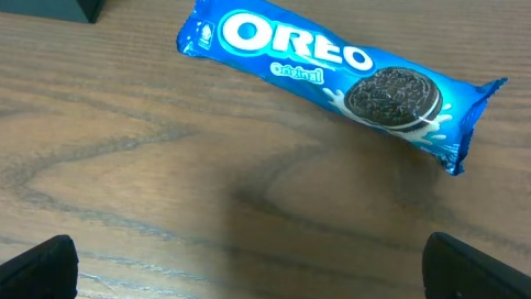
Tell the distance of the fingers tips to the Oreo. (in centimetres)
about 12.9cm
